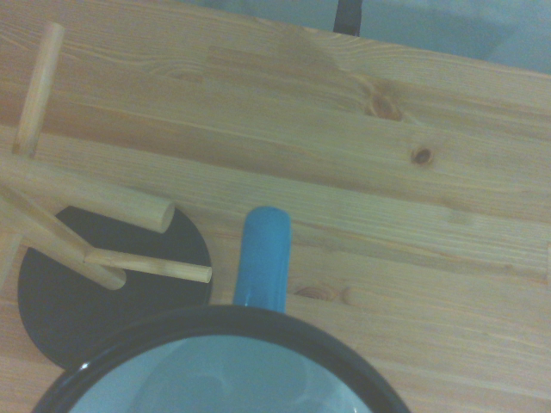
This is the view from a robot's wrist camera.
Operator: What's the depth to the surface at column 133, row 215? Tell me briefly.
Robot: Roughly 14.1 cm.
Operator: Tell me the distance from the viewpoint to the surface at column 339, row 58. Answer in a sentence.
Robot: Its depth is about 52.1 cm.
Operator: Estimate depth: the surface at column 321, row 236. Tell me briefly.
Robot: Approximately 46.8 cm.
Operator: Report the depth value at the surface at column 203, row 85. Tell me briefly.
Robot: Roughly 50.6 cm.
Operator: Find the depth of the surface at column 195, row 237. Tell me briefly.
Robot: Maybe 45.2 cm.
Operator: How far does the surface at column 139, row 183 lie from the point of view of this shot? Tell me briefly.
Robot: Approximately 47.5 cm.
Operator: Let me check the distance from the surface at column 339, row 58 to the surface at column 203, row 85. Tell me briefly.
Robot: 13.8 cm or so.
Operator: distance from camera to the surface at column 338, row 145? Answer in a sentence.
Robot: It's roughly 49.5 cm from the lens.
